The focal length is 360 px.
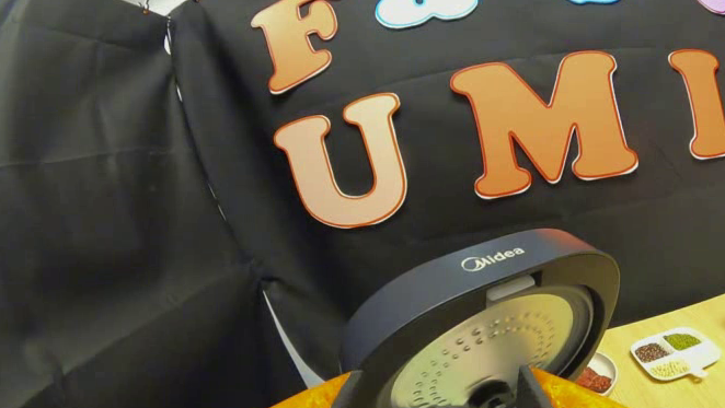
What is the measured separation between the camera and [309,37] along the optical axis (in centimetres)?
76.6

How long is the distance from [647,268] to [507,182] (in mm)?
387

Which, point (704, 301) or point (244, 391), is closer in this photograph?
point (704, 301)

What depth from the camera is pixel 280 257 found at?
0.970m

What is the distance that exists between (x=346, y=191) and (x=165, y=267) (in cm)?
46.3

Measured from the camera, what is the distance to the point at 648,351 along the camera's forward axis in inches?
17.02

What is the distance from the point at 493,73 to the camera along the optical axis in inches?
23.90

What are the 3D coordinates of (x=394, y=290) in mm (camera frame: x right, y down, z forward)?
(17, 56, 192)

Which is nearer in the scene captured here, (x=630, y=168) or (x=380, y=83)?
(x=630, y=168)

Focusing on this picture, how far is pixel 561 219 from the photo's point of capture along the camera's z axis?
2.012 ft

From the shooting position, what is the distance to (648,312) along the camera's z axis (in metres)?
0.555

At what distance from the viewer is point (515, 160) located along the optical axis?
627 mm

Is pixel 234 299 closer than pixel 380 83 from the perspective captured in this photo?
No

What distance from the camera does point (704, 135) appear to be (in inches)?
18.25

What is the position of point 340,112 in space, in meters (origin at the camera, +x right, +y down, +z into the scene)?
(-0.056, -0.234, 0.766)

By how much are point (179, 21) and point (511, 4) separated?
3.274 ft

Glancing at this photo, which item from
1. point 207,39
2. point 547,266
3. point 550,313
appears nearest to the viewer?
point 547,266

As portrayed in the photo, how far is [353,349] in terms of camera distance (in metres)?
0.191

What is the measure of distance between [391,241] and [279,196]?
35.1 cm

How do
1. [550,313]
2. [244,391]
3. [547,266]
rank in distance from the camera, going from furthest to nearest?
[244,391] → [550,313] → [547,266]

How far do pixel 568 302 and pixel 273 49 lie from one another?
0.885 metres

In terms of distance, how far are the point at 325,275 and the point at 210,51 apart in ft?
2.699

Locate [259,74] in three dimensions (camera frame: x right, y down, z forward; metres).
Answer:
(-0.282, -0.381, 0.836)
